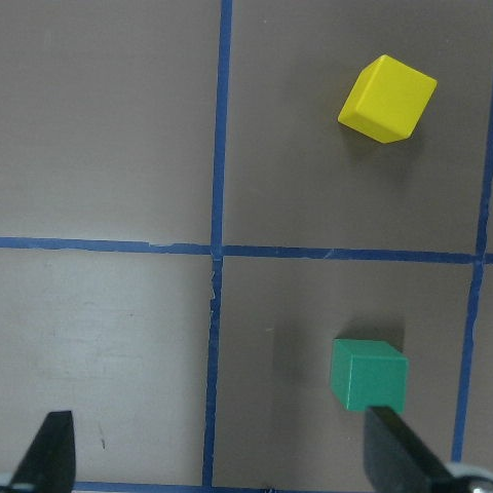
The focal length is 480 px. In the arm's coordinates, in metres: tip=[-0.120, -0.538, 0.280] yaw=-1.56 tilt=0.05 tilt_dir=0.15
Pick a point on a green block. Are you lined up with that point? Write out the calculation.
Green block: pixel (368, 369)
Going straight down, the gripper lands at: (196, 289)
Gap right in the image ≈ 0.142 m
Gap up in the image ≈ -0.063 m
Image right, in the arm's axes = (cos(yaw), sin(yaw)) = (cos(-1.56), sin(-1.56)) = (0.011, -1.000)
Image up, in the arm's axes = (-sin(yaw), cos(yaw)) = (1.000, 0.011)
Move = gap right × image right + gap up × image up = 0.142 × (0.011, -1.000) + (-0.063) × (1.000, 0.011) = (-0.061, -0.143) m
Target = tip + move = (-0.120, -0.538) + (-0.061, -0.143) = (-0.181, -0.681) m
Length of the move = √((-0.061)² + (-0.143)²) = 0.155 m
Lined up (within 0.02 m)? 0.155 ≥ 0.02, so no
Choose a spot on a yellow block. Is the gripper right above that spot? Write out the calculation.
Yellow block: pixel (391, 92)
Going straight down, the gripper lands at: (196, 289)
Gap right in the image ≈ 0.156 m
Gap up in the image ≈ 0.162 m
Image right, in the arm's axes = (cos(yaw), sin(yaw)) = (cos(-1.56), sin(-1.56)) = (0.011, -1.000)
Image up, in the arm's axes = (-sin(yaw), cos(yaw)) = (1.000, 0.011)
Move = gap right × image right + gap up × image up = 0.156 × (0.011, -1.000) + 0.162 × (1.000, 0.011) = (0.164, -0.154) m
Target = tip + move = (-0.120, -0.538) + (0.164, -0.154) = (0.044, -0.692) m
Length of the move = √(0.164² + (-0.154)²) = 0.225 m
Lined up (within 0.02 m)? 0.225 ≥ 0.02, so no
